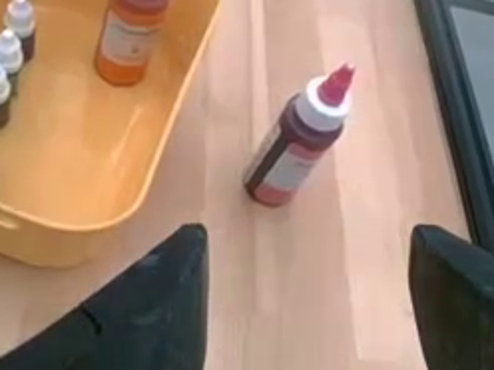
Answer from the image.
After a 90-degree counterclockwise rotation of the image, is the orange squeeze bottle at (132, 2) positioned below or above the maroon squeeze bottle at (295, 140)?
below

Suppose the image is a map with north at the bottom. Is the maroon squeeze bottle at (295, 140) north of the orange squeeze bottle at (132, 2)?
yes

